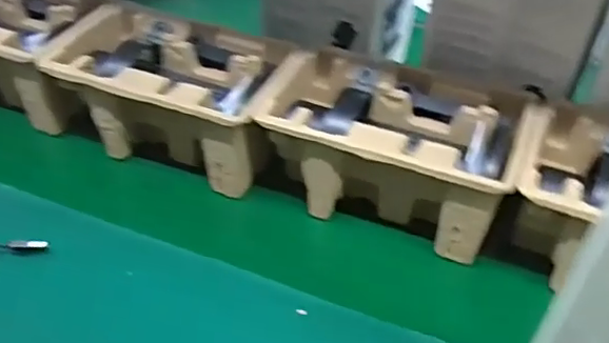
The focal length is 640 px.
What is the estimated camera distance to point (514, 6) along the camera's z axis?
0.612 metres

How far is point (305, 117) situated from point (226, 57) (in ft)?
0.468

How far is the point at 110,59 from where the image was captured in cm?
63.2

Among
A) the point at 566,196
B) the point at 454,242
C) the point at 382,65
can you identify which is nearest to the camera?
the point at 566,196

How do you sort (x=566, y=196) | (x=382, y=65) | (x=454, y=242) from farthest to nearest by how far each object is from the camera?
1. (x=382, y=65)
2. (x=454, y=242)
3. (x=566, y=196)

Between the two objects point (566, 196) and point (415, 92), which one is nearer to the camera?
point (566, 196)

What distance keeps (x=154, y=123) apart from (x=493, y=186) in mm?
333

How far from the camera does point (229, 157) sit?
23.43 inches

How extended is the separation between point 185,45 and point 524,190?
35.9 cm

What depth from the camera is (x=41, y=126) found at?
0.683 metres

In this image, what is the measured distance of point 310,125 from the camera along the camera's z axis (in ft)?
1.877

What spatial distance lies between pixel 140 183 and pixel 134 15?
0.185m

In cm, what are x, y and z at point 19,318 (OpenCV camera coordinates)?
(-25.7, 13.2, 55.6)

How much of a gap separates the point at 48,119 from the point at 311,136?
0.303 m

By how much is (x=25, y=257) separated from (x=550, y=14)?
523 millimetres

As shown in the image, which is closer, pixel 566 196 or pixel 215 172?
pixel 566 196

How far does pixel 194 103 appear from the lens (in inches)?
22.44

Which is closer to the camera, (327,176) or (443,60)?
(327,176)

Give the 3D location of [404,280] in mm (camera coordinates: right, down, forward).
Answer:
(103, 114, 663)

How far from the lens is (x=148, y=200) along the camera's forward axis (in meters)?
0.664

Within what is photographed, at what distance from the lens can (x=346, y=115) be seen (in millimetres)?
589

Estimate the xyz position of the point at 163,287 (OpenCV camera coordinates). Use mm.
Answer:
(-140, 116, 622)

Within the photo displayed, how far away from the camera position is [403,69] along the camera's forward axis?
635 mm
